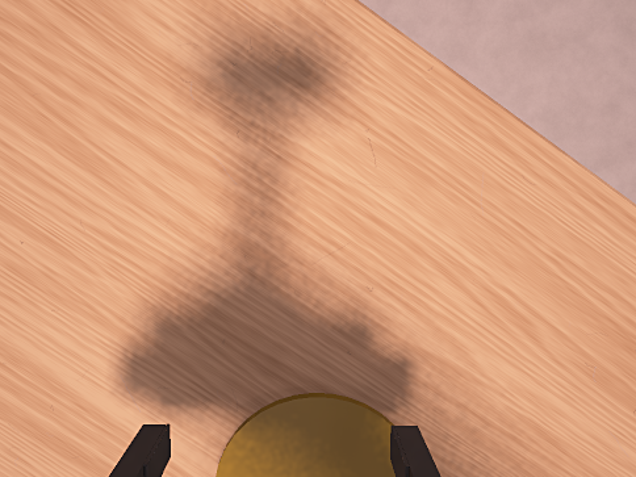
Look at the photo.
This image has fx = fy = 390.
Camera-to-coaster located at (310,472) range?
19.7 centimetres
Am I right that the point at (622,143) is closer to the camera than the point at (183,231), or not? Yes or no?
no
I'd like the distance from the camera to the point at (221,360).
19.2 centimetres
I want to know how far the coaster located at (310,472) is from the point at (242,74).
19.2 centimetres
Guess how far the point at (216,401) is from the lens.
19.5 centimetres
